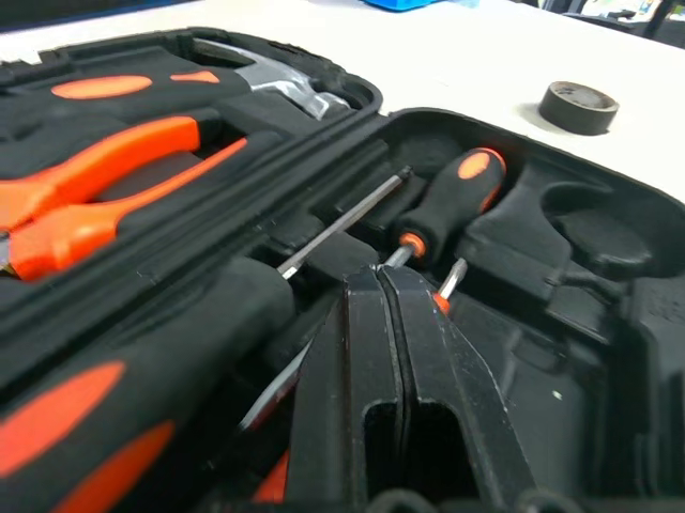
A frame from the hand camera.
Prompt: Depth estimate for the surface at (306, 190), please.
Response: Close to 15.4 cm.

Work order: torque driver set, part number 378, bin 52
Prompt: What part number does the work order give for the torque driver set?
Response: Part number 378

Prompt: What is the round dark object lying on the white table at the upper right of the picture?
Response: It is a roll of black tape.

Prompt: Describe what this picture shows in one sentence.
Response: A dark gripper reaches over an open black toolbox on a white table, with orange and black hand tools in its molded slots.

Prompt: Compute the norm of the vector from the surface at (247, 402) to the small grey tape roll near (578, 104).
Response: Around 29.1 cm, point to point.

